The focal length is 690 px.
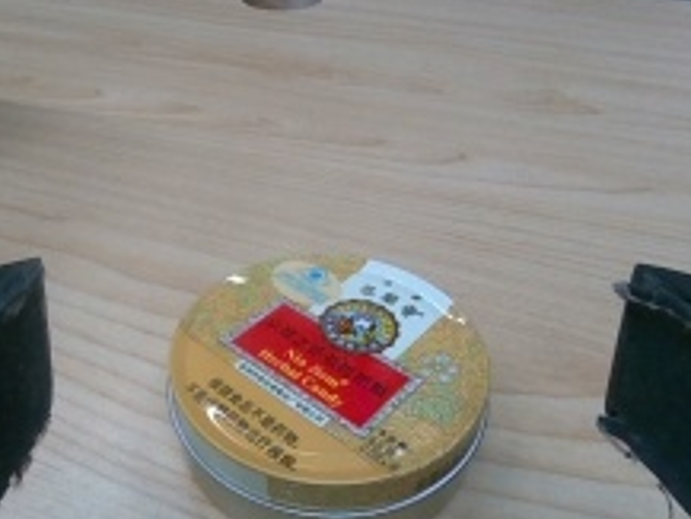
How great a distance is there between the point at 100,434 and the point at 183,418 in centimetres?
3.2

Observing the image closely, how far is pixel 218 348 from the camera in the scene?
0.153 meters

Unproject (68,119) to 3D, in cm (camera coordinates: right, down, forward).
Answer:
(-12.1, -6.1, 28.9)

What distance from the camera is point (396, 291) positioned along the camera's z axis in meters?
0.173

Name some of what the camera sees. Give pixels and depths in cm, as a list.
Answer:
- tin (326, 396): 14.5 cm

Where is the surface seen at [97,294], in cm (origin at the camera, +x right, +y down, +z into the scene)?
(-7.5, 1.1, 20.0)

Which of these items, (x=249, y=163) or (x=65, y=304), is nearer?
(x=65, y=304)

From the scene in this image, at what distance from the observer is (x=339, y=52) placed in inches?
14.34

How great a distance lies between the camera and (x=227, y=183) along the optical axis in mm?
255

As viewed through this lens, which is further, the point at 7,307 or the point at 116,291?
the point at 116,291

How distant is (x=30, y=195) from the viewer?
241 mm

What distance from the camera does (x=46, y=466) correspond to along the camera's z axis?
151 mm

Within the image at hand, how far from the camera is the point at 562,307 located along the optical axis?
21.1 cm

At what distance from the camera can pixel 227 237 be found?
0.749 feet

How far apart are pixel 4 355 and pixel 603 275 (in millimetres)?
191

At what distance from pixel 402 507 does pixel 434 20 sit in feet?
1.084

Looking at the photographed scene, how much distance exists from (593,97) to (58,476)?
0.927 feet
